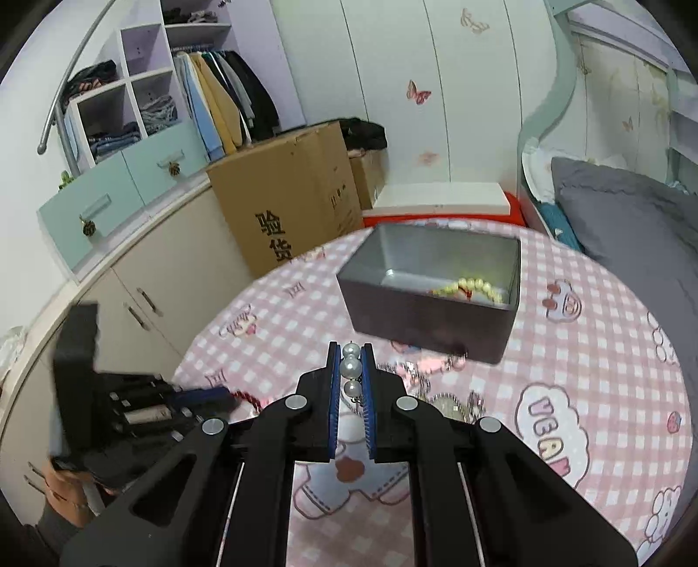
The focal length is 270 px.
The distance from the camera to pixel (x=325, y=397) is 8.1 cm.
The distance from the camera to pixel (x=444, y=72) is 90.7 cm.
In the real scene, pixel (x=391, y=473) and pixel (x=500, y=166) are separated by 142.8 cm, point to point.
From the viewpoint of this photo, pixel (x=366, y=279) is 26.1 cm away.
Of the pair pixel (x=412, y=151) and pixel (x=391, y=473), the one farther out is pixel (x=412, y=151).
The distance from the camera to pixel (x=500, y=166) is 112.2 cm.
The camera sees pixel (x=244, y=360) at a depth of 25.5 cm.
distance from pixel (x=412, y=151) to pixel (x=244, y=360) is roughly 132.4 cm
